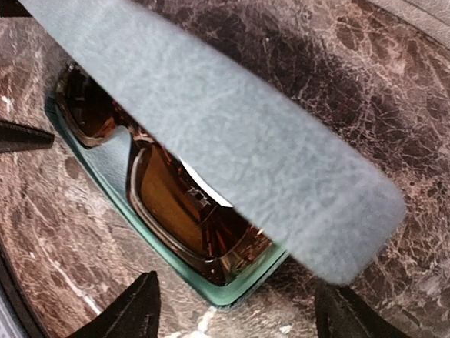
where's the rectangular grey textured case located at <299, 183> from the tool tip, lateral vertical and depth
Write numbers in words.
one centimetre right, seven centimetres up, three centimetres back
